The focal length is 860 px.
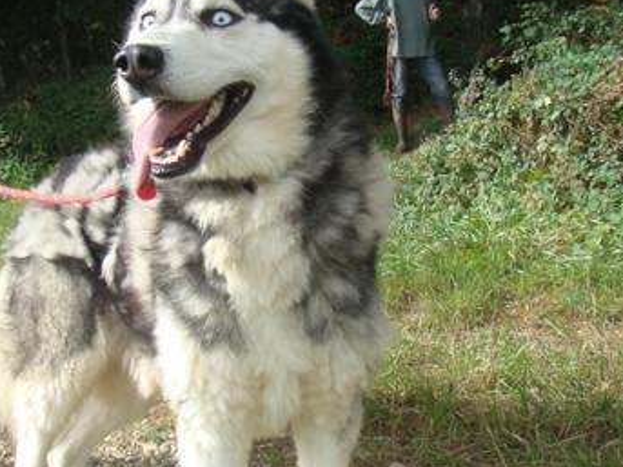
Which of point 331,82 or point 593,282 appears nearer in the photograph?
point 331,82

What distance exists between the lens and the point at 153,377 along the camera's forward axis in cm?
259

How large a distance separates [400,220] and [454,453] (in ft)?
8.72

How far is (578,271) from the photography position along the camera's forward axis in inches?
177

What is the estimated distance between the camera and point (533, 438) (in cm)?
327

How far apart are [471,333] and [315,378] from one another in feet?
6.50

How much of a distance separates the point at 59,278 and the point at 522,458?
176 cm

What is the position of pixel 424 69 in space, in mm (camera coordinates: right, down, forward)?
(1280, -1862, 9746)

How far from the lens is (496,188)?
5827mm

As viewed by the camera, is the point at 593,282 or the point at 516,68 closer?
the point at 593,282

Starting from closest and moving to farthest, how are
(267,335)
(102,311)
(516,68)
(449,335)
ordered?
(267,335) < (102,311) < (449,335) < (516,68)

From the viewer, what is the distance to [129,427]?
3.64 m

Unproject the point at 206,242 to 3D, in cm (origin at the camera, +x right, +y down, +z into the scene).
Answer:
(-29, 2, 235)

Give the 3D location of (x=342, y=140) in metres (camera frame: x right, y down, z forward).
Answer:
(0.09, -0.26, 2.44)

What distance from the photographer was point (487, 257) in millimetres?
4780

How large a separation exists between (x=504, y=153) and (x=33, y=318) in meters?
3.98

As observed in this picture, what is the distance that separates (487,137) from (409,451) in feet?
10.8

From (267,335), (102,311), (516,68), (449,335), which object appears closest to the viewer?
(267,335)

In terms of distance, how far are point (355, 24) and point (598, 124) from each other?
345 inches

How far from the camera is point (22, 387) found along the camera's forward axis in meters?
2.76

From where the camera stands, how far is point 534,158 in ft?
19.0

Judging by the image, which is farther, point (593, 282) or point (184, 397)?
point (593, 282)

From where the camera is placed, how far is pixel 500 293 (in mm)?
4485
